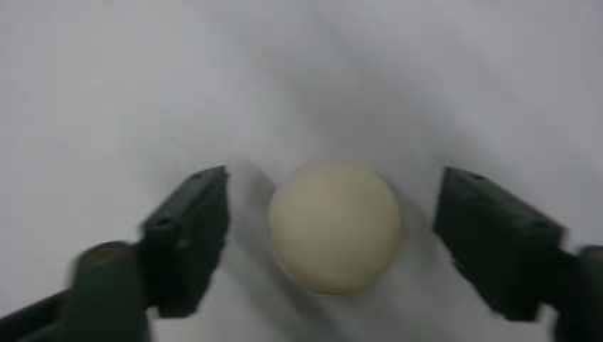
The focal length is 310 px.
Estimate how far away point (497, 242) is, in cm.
6.7
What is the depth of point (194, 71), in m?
0.120
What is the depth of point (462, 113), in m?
0.122
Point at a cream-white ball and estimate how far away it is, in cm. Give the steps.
Pixel: (333, 210)
Edges: (334, 161), (334, 294)
Apparent size = 294 - 161 = 133 px
True size ~ 3.7 cm
Depth = focal length * true size / apparent size = 310 * 3.7 / 133 = 8.6 cm
